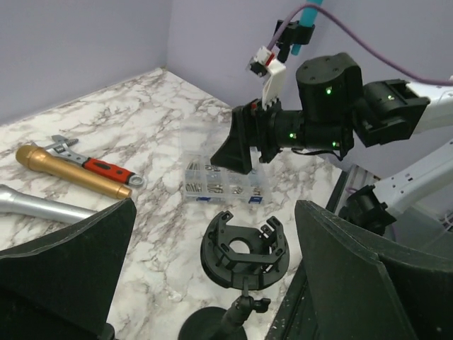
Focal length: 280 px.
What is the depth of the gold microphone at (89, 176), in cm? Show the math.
Actual span: about 23.2 cm
Edge pixels: (16, 151), (131, 191)
Apparent span = sqrt((131 - 16)^2 + (191 - 151)^2) = 122 px
Depth = focal length * actual span / apparent span = 280 * 23.2 / 122 = 53.2 cm
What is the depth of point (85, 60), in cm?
72.8
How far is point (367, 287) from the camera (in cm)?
7.5
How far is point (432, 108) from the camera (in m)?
0.35
